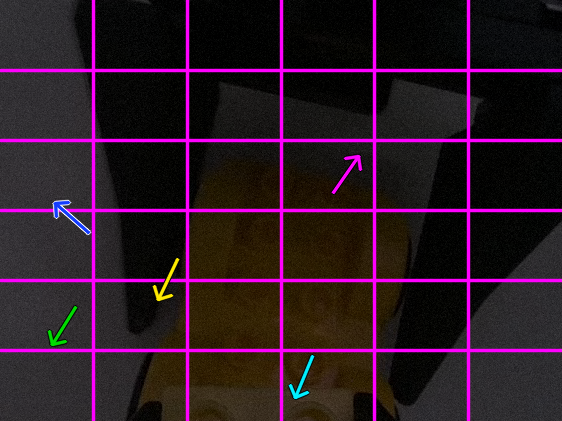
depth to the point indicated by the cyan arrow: 8.5 centimetres
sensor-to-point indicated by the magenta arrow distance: 18.5 centimetres
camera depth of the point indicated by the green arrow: 13.9 centimetres
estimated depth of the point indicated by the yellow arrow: 14.1 centimetres
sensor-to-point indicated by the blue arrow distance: 16.1 centimetres
